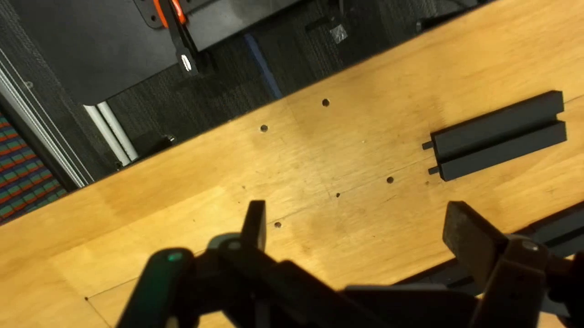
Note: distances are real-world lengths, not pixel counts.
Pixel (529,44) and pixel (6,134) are 1.410 metres apart.
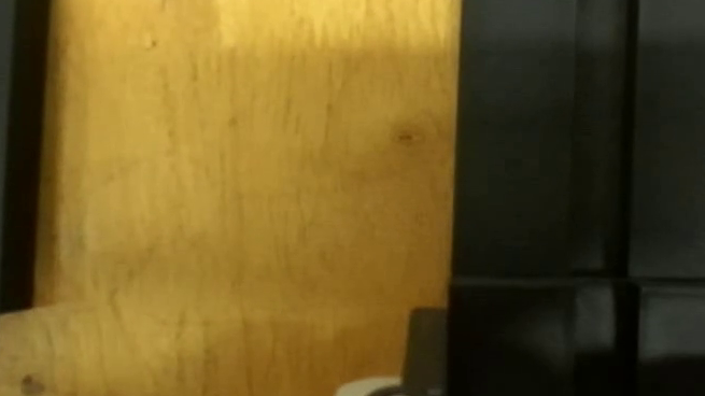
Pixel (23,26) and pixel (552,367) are 0.135 metres apart.
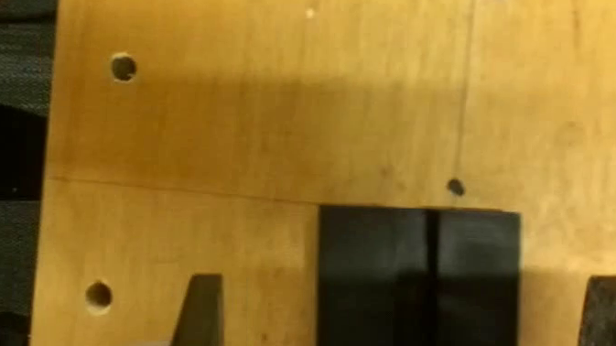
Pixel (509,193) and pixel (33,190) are 0.378 metres apart.
